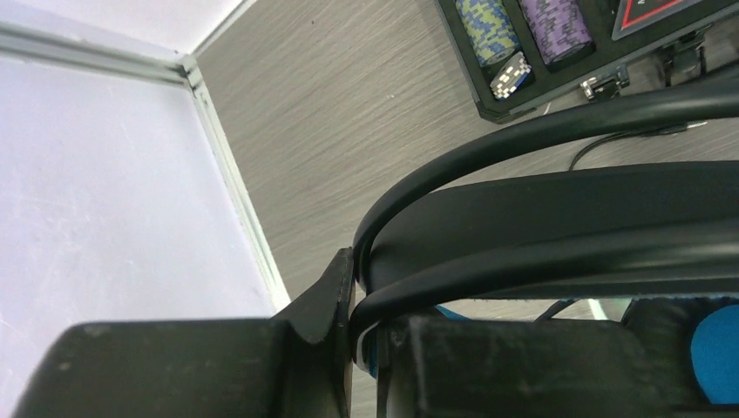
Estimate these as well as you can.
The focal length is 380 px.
Compare the depth of the spot at (59, 237) and the spot at (543, 48); which is closer to the camera? The spot at (543, 48).
Please tell me the depth of the spot at (80, 195) as seen from the camera. 475 mm.
Which is further off, the spot at (163, 37) or the spot at (396, 63)? The spot at (163, 37).
I'd like the distance from the camera to the spot at (480, 101). 372 mm.
